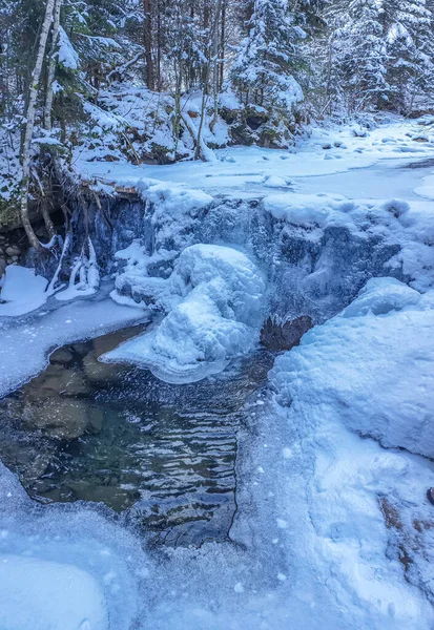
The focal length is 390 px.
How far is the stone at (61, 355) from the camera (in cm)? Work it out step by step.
Edges: (49, 356), (73, 356)
Physical size ≈ 34.7 cm
Size in the image = 73 - 49 = 24 px
Distance = focal length * physical size / size in the image = 390 * 34.7 / 24 = 563.9 cm
